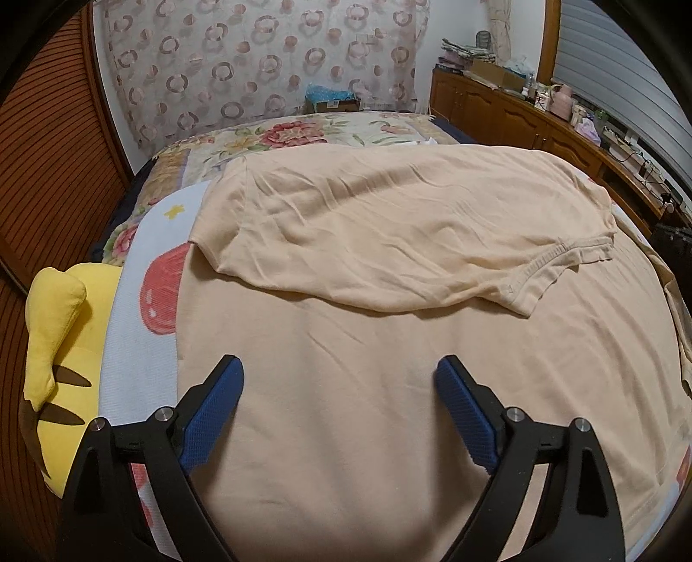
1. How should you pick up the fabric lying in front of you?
Pinch an edge and lift gently
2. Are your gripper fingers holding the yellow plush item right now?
No, the yellow plush item is off to the left, outside my gripper fingers.
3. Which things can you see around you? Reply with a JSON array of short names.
["peach garment", "light sheet with red prints", "yellow plush item", "floral bedding", "patterned curtain", "wooden cabinet", "window blinds", "gripper fingers"]
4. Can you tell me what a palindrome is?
A palindrome is a word or phrase that reads the same forwards and backwards, such as 'level'.
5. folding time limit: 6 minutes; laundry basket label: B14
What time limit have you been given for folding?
6 minutes
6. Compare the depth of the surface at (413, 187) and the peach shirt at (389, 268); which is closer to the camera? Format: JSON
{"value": "peach shirt at (389, 268)"}
